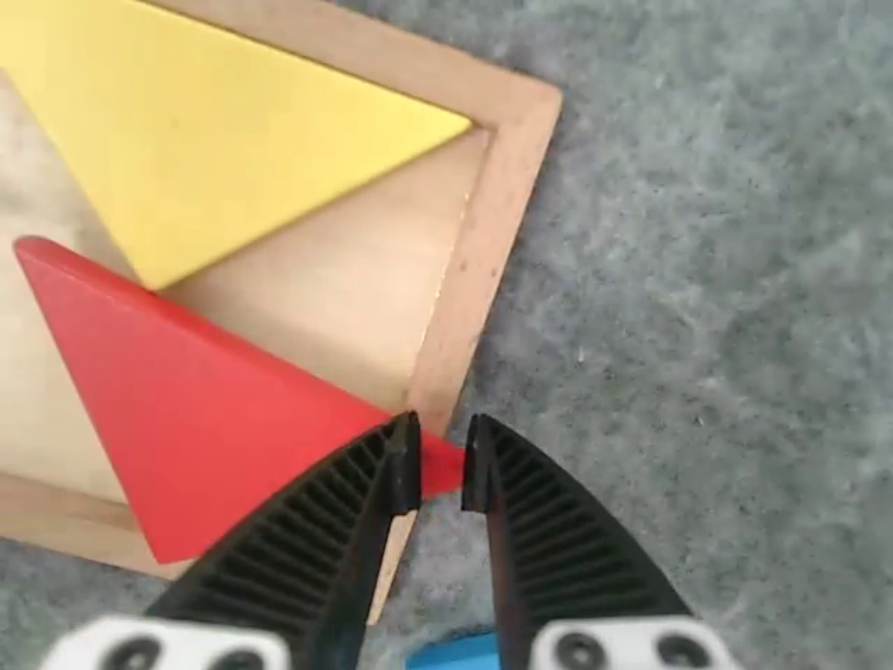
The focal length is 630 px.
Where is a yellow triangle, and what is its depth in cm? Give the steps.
Pixel: (211, 140)
Edges: (155, 287), (244, 37)
Span in the image = √((244 - 155)² + (287 - 37)²) = 265 px
Actual span ≈ 4.9 cm
Depth = focal length · actual span / span in the image = 630 · 4.9 / 265 = 11.6 cm
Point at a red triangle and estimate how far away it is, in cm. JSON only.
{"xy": [183, 405], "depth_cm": 11.8}
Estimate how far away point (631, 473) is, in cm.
14.3
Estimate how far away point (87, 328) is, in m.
0.113
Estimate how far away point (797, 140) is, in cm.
12.4
